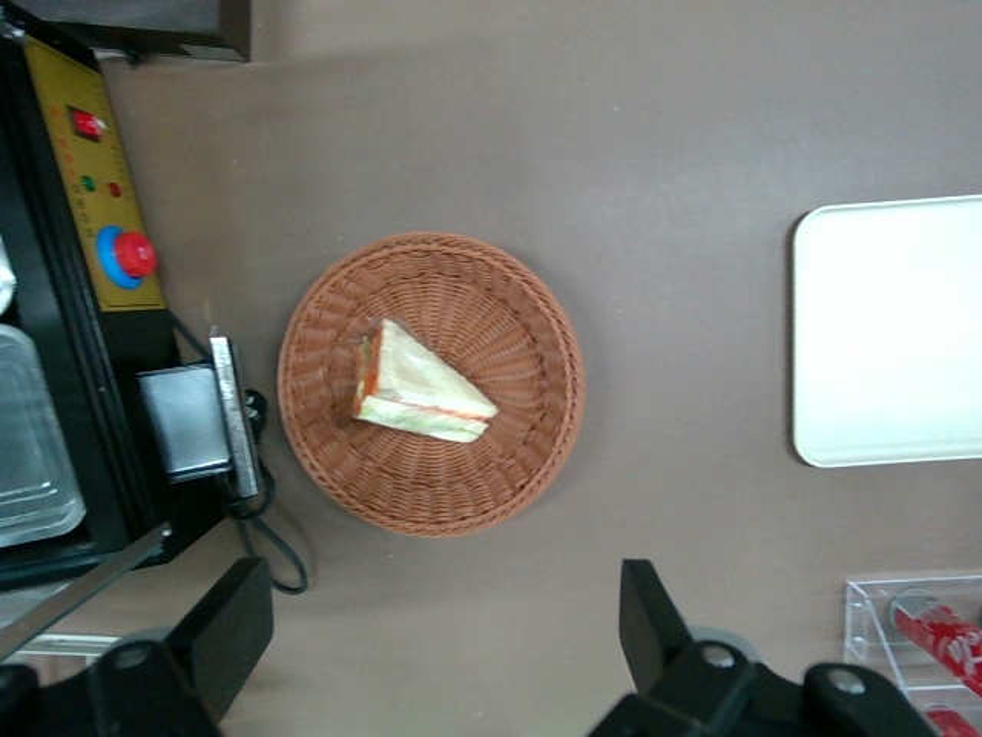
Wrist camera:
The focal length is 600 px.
1. Which way must the sandwich seen at [418, 392] move to reach the tray seen at [890, 330], left or right?
right
2. Does the basket seen at [514, 315] have a width larger than 20 inches?
no
3. Horizontally, relative to the tray seen at [890, 330], is the basket seen at [514, 315] left or right in the picture?
left
